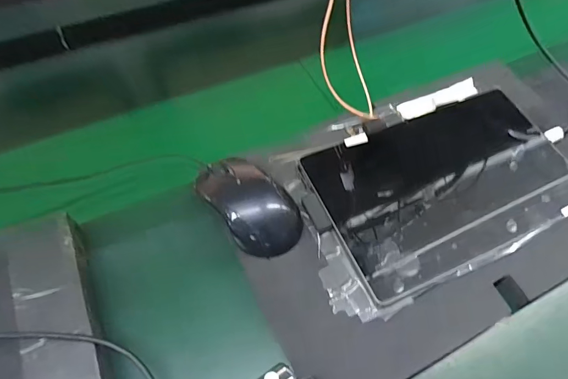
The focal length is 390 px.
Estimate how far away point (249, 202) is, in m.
0.332
